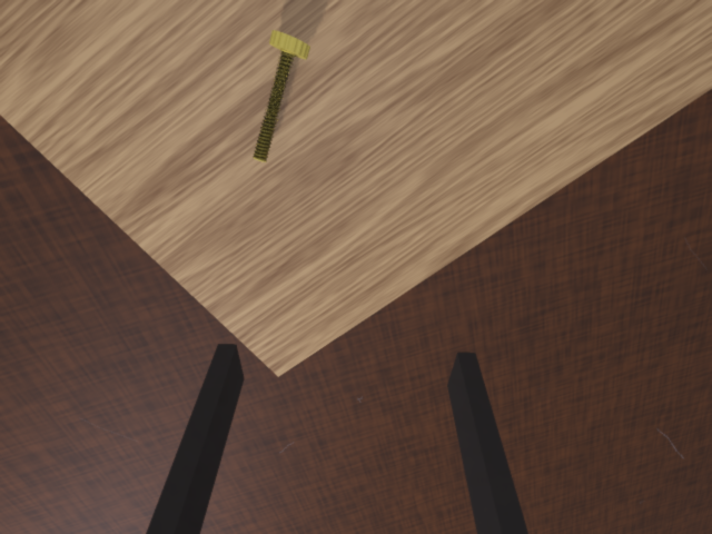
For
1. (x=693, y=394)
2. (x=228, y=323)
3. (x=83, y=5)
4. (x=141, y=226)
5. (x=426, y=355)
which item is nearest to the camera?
(x=83, y=5)

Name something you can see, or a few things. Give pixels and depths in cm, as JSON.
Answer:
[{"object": "bolt", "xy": [288, 52], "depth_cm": 11.7}]

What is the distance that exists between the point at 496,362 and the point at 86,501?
0.711 ft

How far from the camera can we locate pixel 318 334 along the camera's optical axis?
0.17 metres

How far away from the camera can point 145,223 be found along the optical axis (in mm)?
138

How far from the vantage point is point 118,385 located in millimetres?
167

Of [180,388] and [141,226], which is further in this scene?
[180,388]

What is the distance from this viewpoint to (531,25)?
0.433ft

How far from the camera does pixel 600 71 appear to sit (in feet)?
0.47

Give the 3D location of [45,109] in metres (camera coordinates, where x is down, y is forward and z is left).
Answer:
(-0.049, 0.120, 0.097)

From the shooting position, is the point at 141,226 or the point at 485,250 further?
the point at 485,250

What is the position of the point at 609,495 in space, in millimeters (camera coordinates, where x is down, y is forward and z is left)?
(156, 263, -173)

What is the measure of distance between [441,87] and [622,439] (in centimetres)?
24.2

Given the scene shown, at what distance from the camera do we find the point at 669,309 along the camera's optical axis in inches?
7.90

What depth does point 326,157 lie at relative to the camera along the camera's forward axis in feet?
0.46

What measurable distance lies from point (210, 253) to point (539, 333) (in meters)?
0.16

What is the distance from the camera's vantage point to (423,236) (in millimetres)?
158
